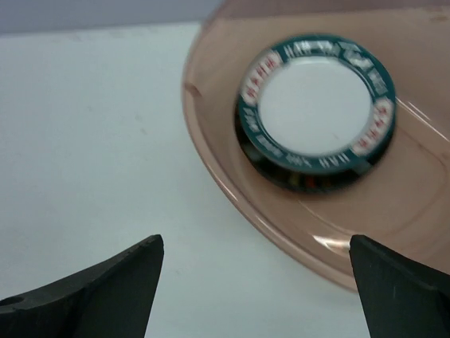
What does the plates located at <316, 100> measure across? [inches] Answer: 8.1 inches.
